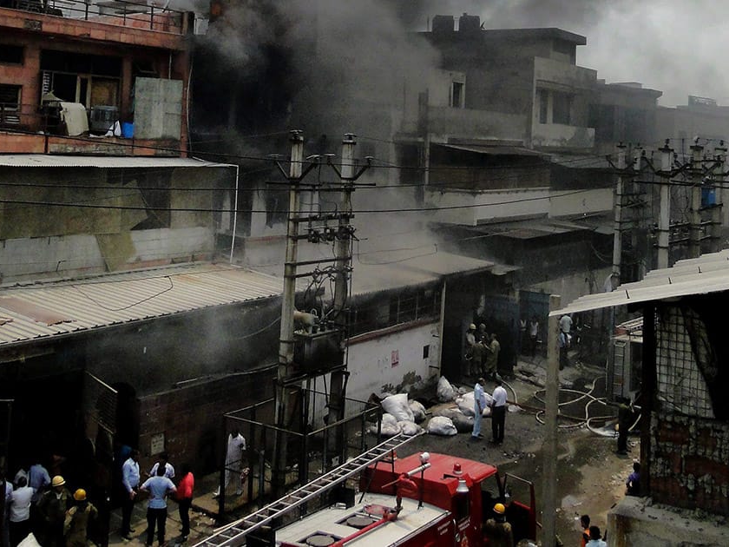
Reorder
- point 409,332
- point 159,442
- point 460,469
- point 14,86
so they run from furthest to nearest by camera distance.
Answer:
point 409,332
point 14,86
point 159,442
point 460,469

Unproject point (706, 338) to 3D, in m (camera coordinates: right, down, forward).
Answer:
(2.97, 0.56, 6.37)

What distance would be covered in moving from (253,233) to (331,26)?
27.8ft

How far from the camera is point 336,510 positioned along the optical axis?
864 cm

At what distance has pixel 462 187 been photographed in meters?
25.5

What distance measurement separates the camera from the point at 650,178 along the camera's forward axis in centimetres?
3467

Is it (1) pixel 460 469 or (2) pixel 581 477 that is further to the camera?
(2) pixel 581 477

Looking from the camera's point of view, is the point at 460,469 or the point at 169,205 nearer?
the point at 460,469

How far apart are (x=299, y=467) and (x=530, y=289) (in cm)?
1626

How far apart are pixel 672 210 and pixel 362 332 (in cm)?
2205

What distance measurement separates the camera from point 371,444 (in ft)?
51.3

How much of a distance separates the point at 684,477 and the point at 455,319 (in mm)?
14549

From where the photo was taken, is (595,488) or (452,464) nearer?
(452,464)

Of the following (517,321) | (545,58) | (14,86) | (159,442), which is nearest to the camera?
(159,442)

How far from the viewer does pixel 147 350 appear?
13379 mm

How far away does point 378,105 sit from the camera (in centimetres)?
2454

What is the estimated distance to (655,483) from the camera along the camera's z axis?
663 centimetres

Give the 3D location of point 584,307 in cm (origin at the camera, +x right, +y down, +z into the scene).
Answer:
(203, 32, 678)

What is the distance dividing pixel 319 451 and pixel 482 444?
11.6 ft

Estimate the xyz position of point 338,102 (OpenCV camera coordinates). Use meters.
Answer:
(-0.83, -5.42, 23.34)

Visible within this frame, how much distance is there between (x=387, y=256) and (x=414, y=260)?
890mm

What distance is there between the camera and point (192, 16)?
1825 centimetres

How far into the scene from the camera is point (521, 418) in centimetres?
1774
